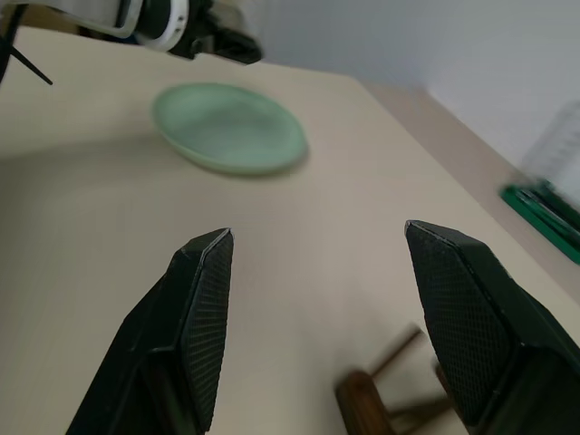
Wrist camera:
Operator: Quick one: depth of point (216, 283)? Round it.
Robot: Close to 8 centimetres.
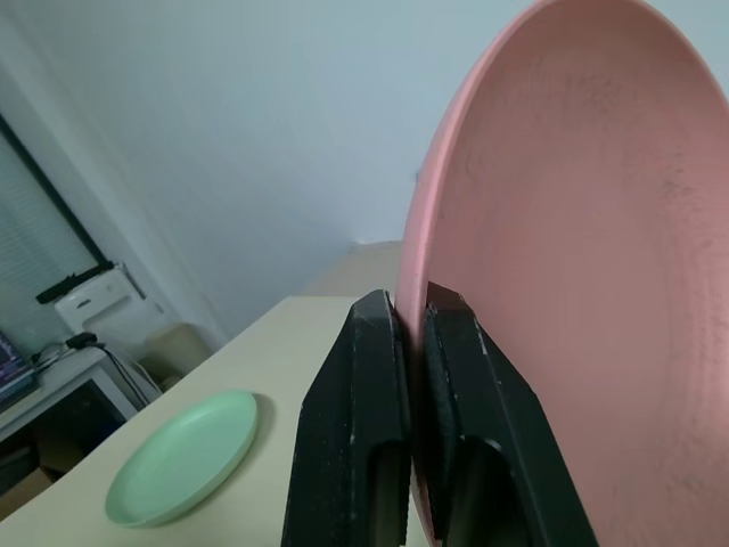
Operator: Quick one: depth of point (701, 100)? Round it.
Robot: Close to 16 centimetres.
